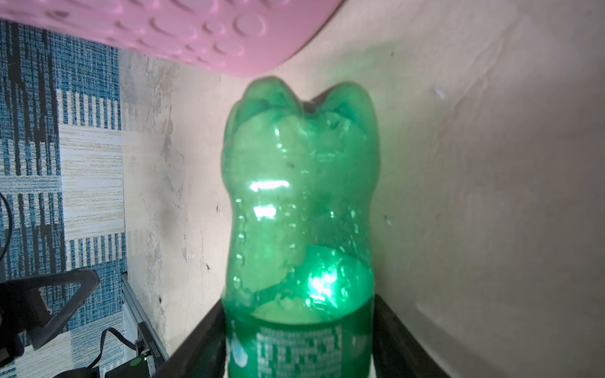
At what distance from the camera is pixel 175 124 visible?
0.273 meters

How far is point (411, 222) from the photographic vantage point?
0.093m

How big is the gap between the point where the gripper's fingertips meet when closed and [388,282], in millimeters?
45

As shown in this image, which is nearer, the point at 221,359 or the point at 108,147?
the point at 221,359

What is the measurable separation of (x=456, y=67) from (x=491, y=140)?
0.093ft

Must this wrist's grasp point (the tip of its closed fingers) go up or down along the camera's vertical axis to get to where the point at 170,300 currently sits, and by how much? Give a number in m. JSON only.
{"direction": "down", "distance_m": 0.108}

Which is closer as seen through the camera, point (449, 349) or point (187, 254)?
point (449, 349)

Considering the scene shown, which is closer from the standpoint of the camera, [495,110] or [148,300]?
[495,110]

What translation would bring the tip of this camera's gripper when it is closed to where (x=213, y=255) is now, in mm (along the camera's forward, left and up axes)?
(123, 86, -16)

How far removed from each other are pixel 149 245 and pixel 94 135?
337mm

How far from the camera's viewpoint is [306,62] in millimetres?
127

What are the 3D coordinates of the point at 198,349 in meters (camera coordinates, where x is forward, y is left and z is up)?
(0.065, 0.031, -0.046)

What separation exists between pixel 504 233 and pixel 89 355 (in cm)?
87.5

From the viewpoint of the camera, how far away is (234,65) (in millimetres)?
127

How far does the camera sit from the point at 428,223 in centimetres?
8.9

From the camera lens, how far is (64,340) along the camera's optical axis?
0.514m

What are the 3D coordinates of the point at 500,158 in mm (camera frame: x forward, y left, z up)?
(73, -70, 9)

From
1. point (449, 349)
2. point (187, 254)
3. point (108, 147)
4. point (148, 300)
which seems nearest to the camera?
point (449, 349)

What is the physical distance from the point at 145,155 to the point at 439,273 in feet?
1.450

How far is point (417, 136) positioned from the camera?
0.294 ft

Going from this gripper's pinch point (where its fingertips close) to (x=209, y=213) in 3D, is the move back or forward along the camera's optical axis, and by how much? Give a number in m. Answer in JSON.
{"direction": "forward", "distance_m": 0.124}

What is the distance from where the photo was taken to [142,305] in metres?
0.433

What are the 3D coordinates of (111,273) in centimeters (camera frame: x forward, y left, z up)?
(56.7, 49.9, -21.8)

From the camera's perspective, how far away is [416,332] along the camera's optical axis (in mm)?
94

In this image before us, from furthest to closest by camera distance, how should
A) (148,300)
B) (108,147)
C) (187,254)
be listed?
(108,147) → (148,300) → (187,254)

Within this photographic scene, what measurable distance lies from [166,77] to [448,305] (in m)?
0.360

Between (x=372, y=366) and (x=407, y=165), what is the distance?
0.272ft
